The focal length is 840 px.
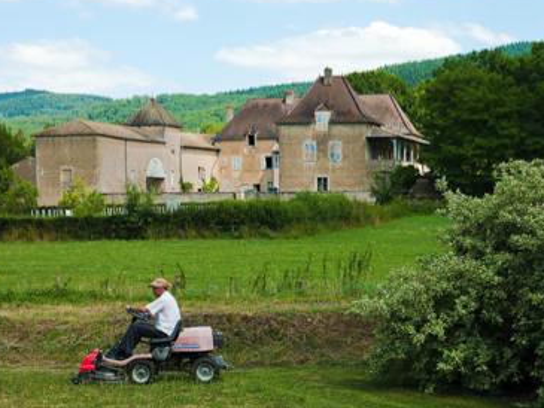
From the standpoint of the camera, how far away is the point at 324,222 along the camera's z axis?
50.2m

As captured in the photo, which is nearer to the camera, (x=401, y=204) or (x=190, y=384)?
(x=190, y=384)

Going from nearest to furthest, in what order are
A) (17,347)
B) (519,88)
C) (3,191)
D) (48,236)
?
1. (17,347)
2. (48,236)
3. (3,191)
4. (519,88)

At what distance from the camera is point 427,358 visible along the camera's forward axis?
14103mm

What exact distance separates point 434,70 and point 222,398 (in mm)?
64282

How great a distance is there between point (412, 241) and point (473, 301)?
91.7 feet

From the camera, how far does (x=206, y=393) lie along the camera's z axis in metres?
13.1

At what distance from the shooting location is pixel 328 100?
252ft

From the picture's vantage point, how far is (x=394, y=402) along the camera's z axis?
12.9 meters

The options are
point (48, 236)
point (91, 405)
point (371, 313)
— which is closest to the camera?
point (91, 405)

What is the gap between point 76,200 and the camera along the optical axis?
2210 inches

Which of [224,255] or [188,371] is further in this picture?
[224,255]

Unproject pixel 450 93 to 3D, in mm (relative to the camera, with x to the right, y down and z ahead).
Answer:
(14566, -9036, 70470)

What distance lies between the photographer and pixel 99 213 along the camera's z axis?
4843 centimetres

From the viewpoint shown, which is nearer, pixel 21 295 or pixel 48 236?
pixel 21 295

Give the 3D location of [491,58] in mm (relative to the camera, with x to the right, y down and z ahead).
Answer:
(19356, -12833, 76829)

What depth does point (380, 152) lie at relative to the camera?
77.6 m

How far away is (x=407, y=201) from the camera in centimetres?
6818

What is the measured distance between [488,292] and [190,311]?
24.0ft

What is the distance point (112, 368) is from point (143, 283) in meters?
10.5

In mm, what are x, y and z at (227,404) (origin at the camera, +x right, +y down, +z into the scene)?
(-659, 2966, 12285)

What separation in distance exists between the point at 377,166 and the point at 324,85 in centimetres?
897

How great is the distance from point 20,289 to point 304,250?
17.9 metres
